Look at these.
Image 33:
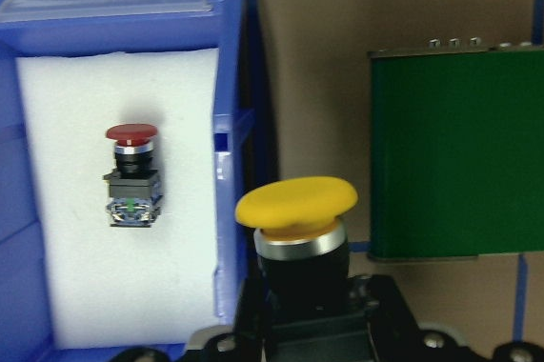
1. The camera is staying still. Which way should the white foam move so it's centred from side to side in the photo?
right
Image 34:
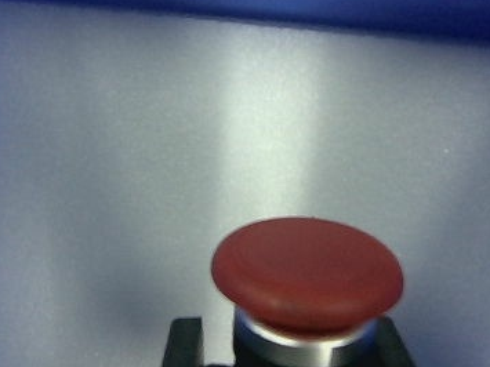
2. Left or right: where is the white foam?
left
